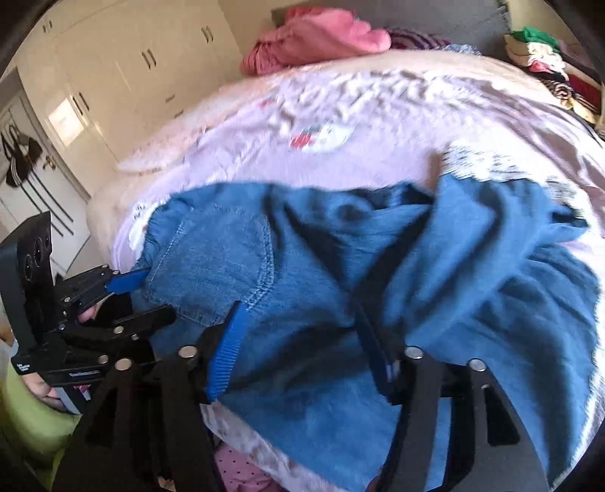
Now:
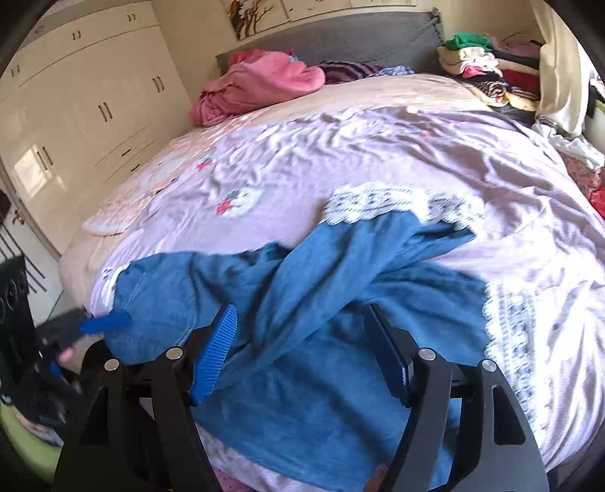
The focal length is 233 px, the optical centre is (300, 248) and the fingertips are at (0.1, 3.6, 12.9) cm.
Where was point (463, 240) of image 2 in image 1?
[581, 230]
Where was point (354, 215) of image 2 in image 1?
[482, 173]
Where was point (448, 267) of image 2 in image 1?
[576, 256]
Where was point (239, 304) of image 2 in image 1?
[359, 263]
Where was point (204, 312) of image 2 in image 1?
[288, 268]
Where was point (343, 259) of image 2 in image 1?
[503, 221]
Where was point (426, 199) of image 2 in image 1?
[541, 177]
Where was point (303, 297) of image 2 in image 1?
[461, 264]
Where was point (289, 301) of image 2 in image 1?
[446, 267]
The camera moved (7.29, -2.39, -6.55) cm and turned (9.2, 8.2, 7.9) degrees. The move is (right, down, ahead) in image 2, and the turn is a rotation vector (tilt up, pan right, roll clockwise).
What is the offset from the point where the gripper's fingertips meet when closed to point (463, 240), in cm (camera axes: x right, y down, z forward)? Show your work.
In image 1: (581, 230)
Lens distortion: too large to triangulate
Depth by eye ≈ 18.5 cm
Right of the camera ≈ 15.9 cm
Down from the camera ≈ -0.8 cm
Offset = (right, down, depth) - fingertips = (15.9, -0.8, 18.5) - (0.1, 3.6, 12.9) = (15.8, -4.4, 5.6) cm
Would closing now pinch that exact spot? no
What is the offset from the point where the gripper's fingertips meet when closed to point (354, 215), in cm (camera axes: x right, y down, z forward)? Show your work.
In image 1: (482, 173)
Lens distortion: too large to triangulate
Depth by eye ≈ 25.1 cm
Right of the camera ≈ 6.0 cm
Down from the camera ≈ -3.6 cm
Offset = (right, down, depth) - fingertips = (6.0, -3.6, 25.1) - (0.1, 3.6, 12.9) = (5.9, -7.2, 12.2) cm
Would closing now pinch that exact spot? no
